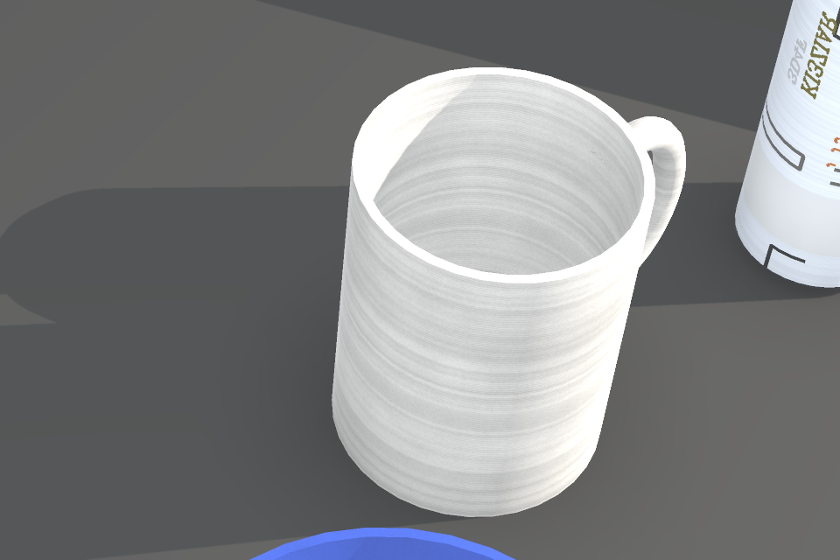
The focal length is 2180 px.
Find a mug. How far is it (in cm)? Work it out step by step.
Location: (477, 346)
Edge pixels: (407, 502), (547, 76)
Span in pixels = √((547 − 407)² + (502 − 76)²) = 448 px
Real span ≈ 13.1 cm
Distance from the camera = focal length × real span / span in pixels = 2180 × 13.1 / 448 = 63.7 cm
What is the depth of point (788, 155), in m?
0.677
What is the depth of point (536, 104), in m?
0.624
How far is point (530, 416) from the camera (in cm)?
60.9
